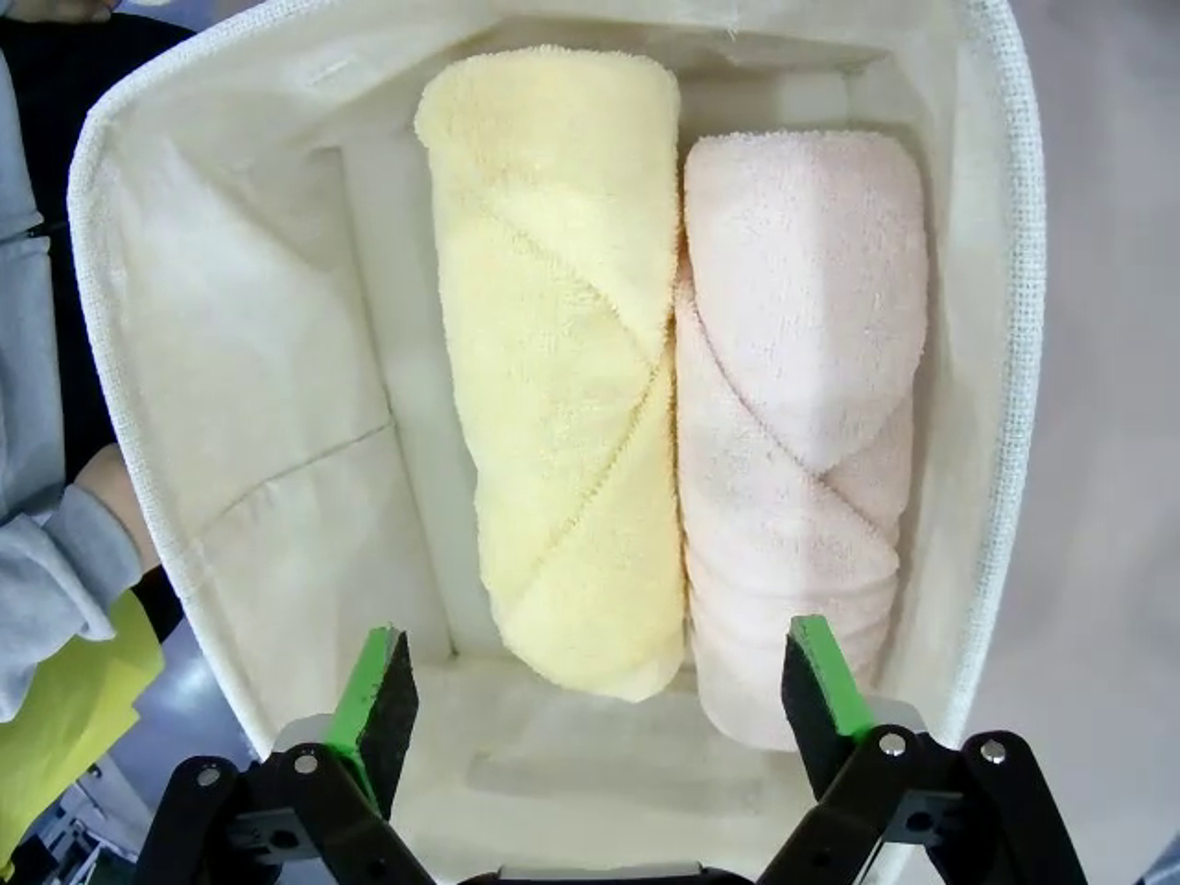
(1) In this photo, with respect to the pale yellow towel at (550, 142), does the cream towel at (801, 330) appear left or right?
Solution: right
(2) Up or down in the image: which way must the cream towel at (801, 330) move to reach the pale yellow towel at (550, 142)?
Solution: up
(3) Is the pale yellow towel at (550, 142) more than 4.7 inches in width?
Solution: no
